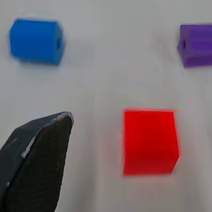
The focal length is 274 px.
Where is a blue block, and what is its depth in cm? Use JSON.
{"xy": [36, 42], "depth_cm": 19.7}
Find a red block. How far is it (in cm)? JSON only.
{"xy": [150, 141], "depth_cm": 15.2}
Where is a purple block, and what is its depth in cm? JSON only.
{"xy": [201, 44], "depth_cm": 21.1}
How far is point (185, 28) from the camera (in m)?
0.217
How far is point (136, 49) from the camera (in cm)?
23.2
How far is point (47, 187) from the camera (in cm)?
7.6
